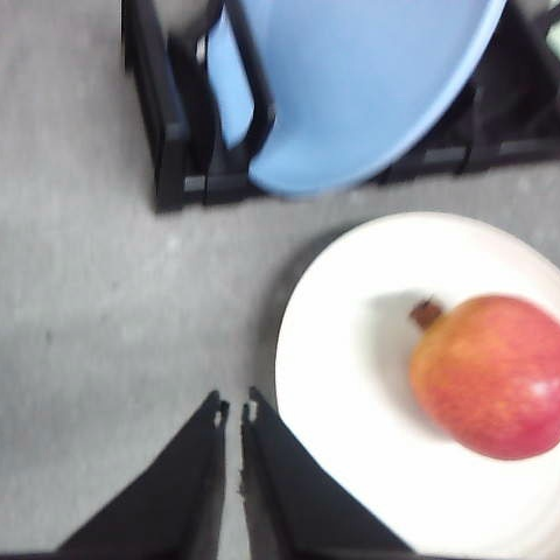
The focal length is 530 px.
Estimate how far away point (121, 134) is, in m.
0.33
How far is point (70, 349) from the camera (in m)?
0.28
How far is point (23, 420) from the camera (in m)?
0.26
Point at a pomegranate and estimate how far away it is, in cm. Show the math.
Location: (501, 376)
Edge pixels: (500, 294), (500, 460)
Apparent span = 460 - 294 = 166 px
Physical span ~ 7.7 cm
Depth = focal length * physical span / apparent span = 530 * 7.7 / 166 = 24.6 cm
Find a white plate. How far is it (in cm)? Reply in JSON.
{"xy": [349, 385], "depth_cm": 29.4}
